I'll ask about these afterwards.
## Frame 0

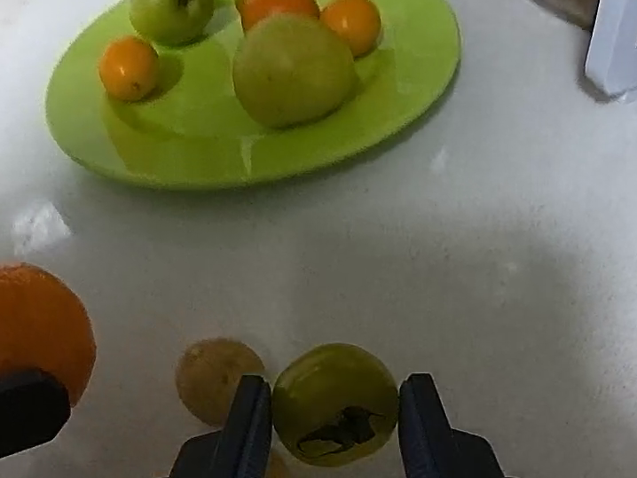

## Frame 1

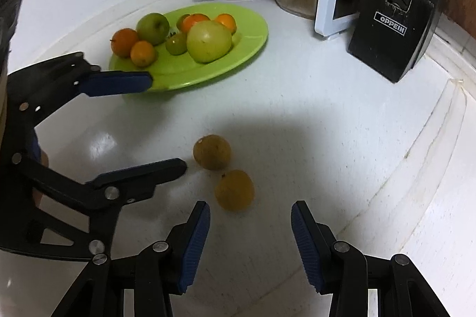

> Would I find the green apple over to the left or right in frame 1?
left
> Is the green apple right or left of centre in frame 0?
left
